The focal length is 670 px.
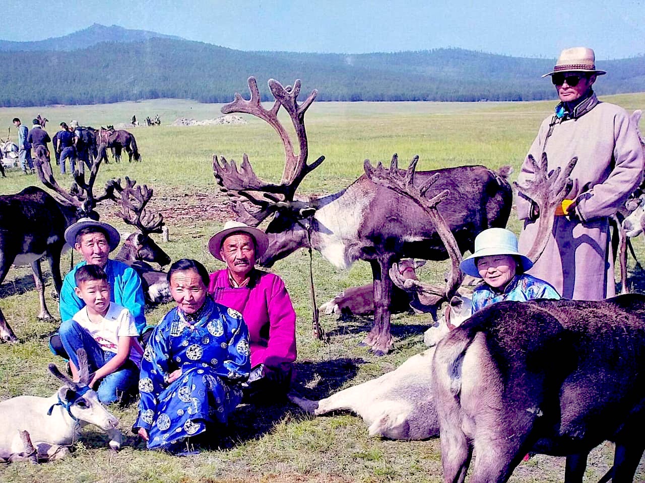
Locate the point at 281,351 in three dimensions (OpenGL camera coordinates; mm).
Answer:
(-336, -900, -5469)

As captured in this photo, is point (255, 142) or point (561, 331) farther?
point (255, 142)

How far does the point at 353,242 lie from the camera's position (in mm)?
7184

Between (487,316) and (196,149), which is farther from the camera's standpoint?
(196,149)

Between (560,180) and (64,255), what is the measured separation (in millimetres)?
9665

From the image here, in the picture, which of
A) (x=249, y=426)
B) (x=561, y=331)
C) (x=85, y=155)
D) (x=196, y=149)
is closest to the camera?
(x=561, y=331)

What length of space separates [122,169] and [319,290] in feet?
58.1

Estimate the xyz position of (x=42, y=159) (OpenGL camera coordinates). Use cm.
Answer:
(-391, 114, -934)

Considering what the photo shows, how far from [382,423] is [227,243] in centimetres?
185

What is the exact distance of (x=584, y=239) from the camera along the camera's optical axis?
195 inches

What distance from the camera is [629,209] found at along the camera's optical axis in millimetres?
9680

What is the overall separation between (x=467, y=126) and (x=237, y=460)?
48.8 m

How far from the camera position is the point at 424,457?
4.72 metres

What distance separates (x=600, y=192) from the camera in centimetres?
479

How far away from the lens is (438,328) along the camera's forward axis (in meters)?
6.04

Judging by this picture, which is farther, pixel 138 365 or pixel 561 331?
pixel 138 365

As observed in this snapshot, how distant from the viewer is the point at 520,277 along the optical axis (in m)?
4.03

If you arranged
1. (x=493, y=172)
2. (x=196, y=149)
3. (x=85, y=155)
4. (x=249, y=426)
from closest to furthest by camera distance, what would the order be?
(x=249, y=426) → (x=493, y=172) → (x=85, y=155) → (x=196, y=149)

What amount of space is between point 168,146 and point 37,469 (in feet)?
110

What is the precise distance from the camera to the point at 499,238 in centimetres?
397

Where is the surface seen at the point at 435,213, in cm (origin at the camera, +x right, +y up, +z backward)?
(91, 23, -536)

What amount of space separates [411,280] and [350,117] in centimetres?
7334

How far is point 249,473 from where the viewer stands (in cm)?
453
